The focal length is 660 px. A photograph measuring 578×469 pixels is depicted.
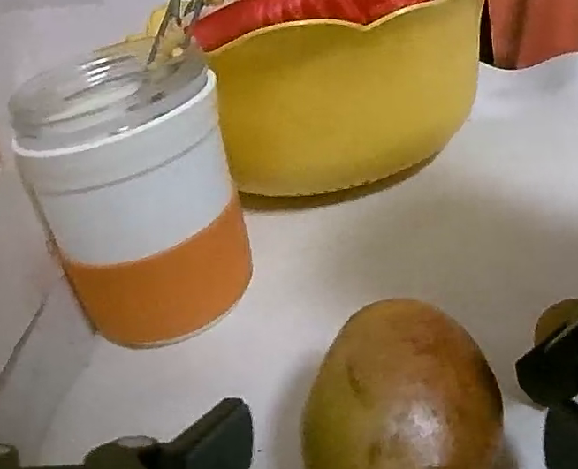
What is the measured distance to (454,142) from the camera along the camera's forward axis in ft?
1.231

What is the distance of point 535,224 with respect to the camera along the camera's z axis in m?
0.280

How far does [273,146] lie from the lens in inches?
11.99

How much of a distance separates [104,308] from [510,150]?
231 millimetres

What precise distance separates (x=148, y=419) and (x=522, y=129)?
26.9cm

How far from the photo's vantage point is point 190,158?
0.238m

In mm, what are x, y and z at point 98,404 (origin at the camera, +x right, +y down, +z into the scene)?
(-75, 64, 240)

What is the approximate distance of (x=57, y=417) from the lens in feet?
0.778

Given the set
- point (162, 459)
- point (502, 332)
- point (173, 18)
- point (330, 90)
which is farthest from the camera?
point (330, 90)

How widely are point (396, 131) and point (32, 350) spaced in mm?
191

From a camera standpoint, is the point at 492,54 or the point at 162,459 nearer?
the point at 162,459

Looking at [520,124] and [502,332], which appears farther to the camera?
[520,124]

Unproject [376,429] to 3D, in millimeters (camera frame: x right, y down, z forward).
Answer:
(19, 44, 143)

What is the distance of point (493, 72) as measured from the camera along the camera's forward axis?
0.455m

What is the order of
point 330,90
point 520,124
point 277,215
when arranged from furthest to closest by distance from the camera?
point 520,124
point 277,215
point 330,90

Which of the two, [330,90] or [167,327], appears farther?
[330,90]

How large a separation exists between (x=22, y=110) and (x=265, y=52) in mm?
101

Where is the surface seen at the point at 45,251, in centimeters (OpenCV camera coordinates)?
(-10.3, 0.6, 26.3)

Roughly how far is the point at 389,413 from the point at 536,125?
277mm

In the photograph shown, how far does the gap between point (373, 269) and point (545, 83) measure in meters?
0.234

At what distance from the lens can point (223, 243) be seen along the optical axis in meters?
0.262

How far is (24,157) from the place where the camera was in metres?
0.224

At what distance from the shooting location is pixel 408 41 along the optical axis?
0.272 m
